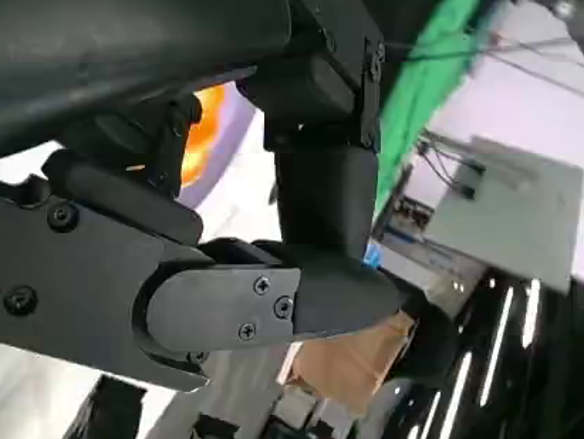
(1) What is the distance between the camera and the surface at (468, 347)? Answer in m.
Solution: 5.399
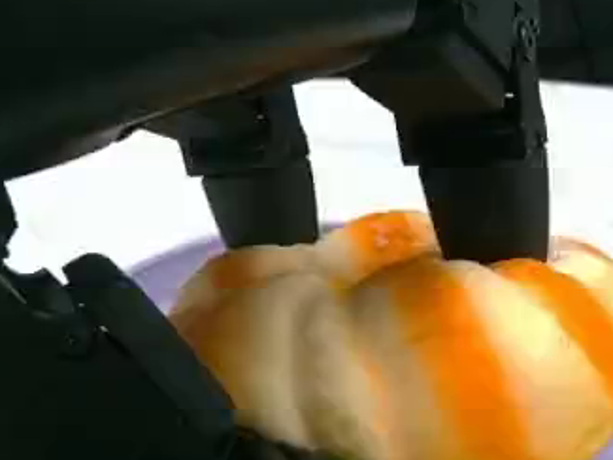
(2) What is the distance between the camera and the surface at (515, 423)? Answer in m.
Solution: 0.103
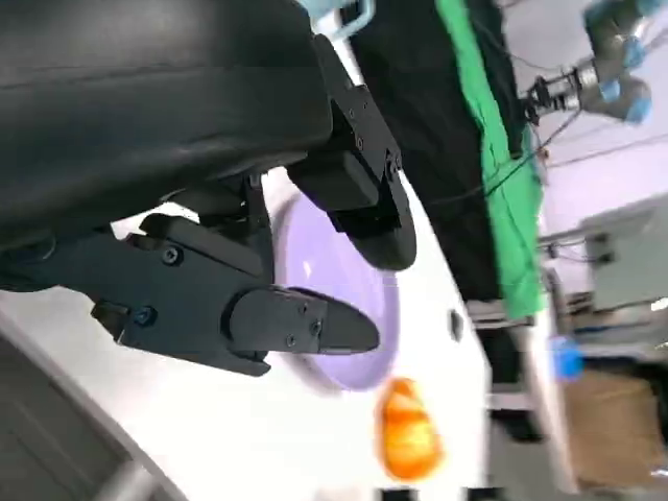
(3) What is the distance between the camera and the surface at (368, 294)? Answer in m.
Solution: 0.444
